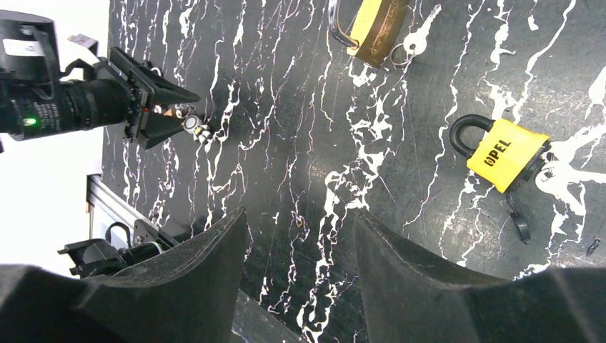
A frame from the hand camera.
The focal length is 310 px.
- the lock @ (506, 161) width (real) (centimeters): 4.4
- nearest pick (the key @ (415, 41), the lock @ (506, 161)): lock
